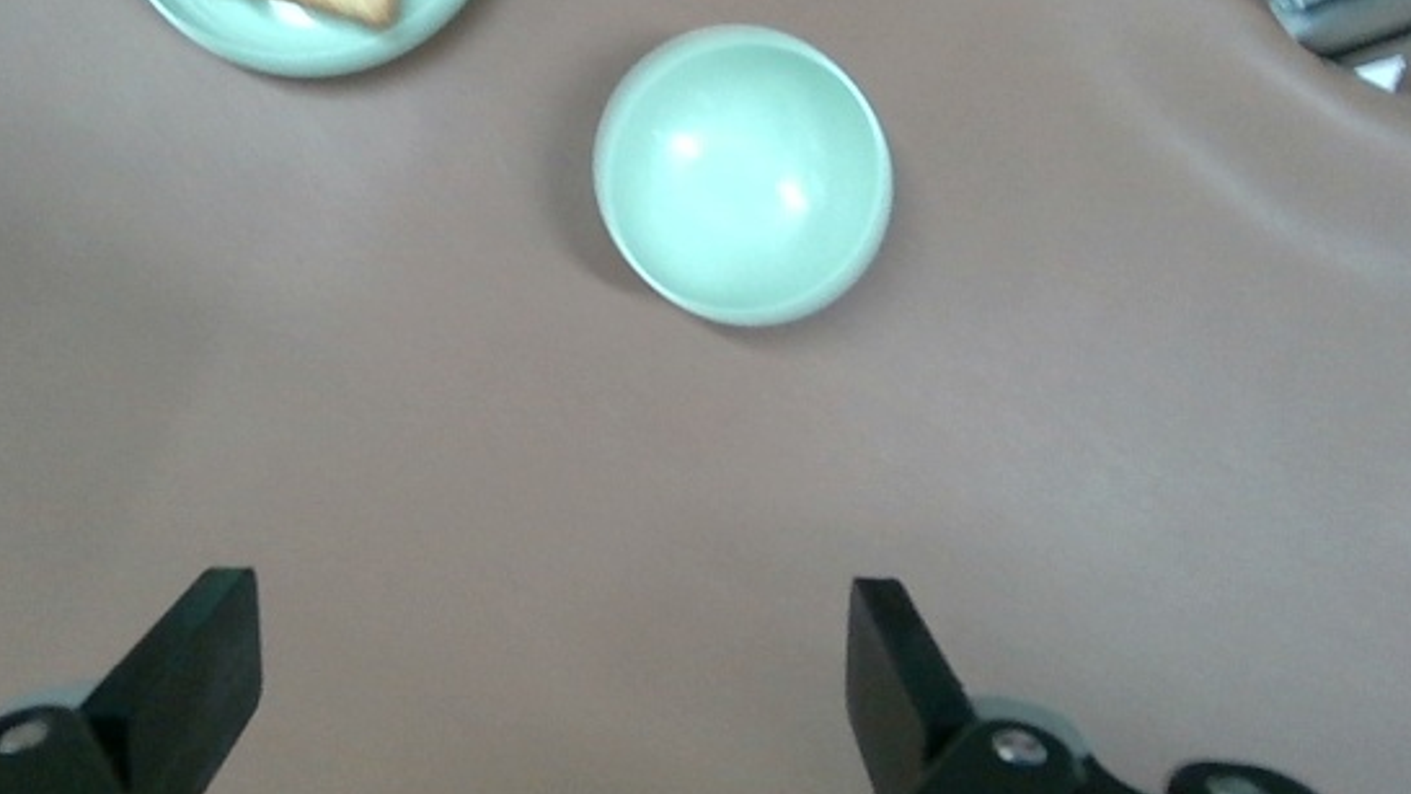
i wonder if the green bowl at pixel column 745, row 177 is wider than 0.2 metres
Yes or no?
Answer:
No
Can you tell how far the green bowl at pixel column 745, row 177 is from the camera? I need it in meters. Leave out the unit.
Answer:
0.510
